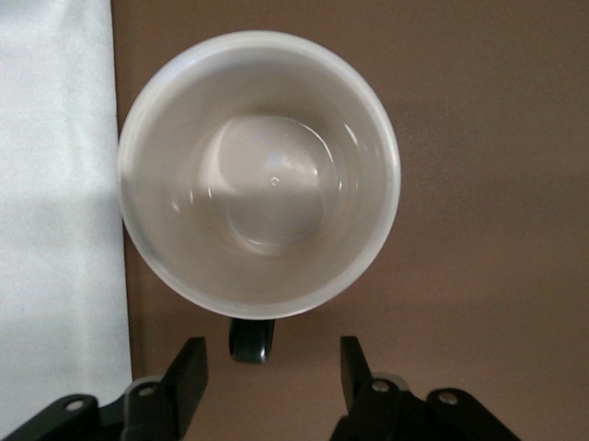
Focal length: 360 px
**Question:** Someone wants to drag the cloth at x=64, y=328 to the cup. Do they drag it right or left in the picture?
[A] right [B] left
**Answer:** A

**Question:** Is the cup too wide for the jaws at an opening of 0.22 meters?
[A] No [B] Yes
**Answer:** A

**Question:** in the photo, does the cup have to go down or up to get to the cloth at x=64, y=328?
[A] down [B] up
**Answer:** A

